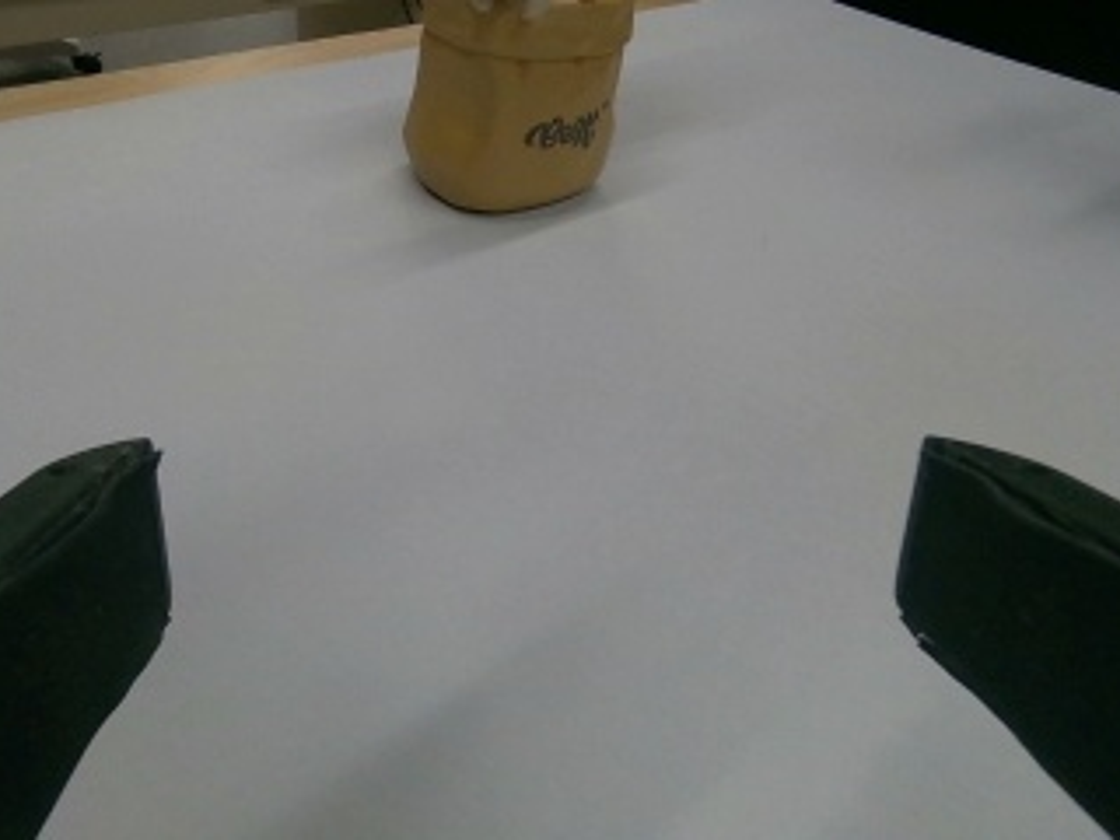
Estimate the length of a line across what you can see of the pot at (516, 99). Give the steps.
Real size ≈ 7.9 cm
Opposite edges: (411, 106), (614, 106)
Size in pixels = 614 - 411 = 203 px
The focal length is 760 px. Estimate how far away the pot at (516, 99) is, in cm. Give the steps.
Distance = focal length × real size / size in pixels = 760 × 7.9 / 203 = 29.6 cm
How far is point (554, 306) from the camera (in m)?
0.260
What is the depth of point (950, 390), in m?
0.242
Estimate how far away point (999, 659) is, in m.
0.075
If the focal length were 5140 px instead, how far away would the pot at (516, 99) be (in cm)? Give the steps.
Distance = focal length × real size / size in pixels = 5140 × 7.9 / 203 = 200.0 cm
